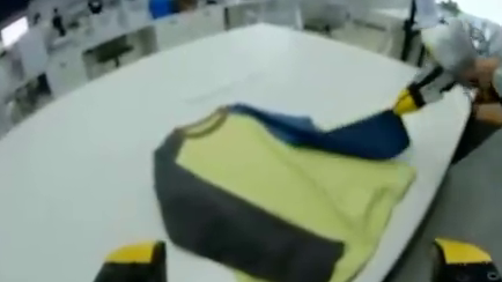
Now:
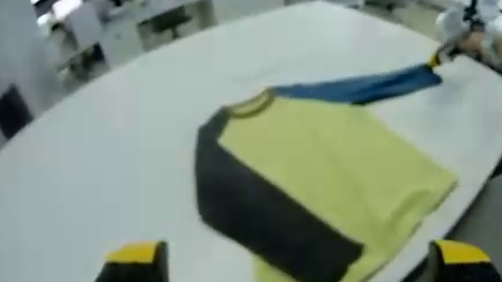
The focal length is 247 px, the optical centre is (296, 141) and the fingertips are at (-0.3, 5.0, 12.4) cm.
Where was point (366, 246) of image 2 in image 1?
[347, 244]
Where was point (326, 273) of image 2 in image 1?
[315, 275]
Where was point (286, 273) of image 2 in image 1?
out of view
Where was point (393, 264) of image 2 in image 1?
[376, 257]
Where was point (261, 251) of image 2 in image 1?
[241, 265]
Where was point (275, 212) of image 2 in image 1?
[247, 223]
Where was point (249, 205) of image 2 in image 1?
[218, 219]
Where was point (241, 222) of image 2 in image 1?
[214, 237]
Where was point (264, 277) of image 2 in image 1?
out of view
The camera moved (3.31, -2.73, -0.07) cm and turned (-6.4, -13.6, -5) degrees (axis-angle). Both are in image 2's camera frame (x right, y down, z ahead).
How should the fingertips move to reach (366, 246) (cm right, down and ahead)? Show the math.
Same point in image 1: (347, 244)
Lens distortion: too large to triangulate
Estimated depth ≈ 30.0 cm
Right of the camera ≈ 9.4 cm
Down from the camera ≈ 14.1 cm
Offset = (right, down, depth) - fingertips = (9.4, 14.1, 30.0) - (-0.3, 5.0, 12.4) = (9.7, 9.1, 17.6) cm
Between the fingers? no
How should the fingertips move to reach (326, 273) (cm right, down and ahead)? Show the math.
Same point in image 1: (315, 275)
Lens distortion: too large to triangulate
Estimated depth ≈ 27.5 cm
Right of the camera ≈ 3.8 cm
Down from the camera ≈ 16.4 cm
Offset = (right, down, depth) - fingertips = (3.8, 16.4, 27.5) - (-0.3, 5.0, 12.4) = (4.1, 11.4, 15.1) cm
Between the fingers? no
